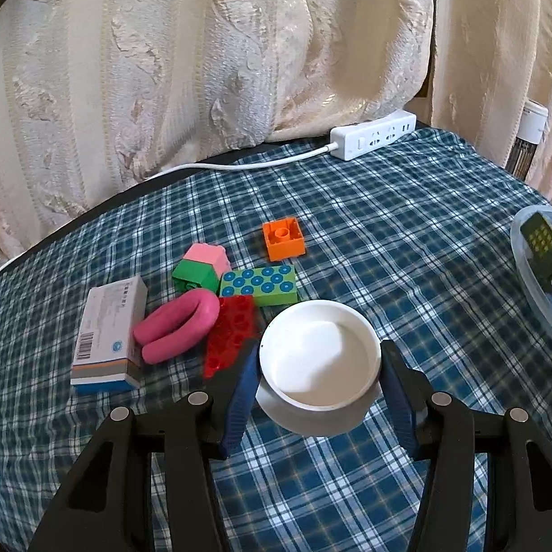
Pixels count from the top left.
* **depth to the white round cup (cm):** 11.1
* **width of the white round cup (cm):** 4.9
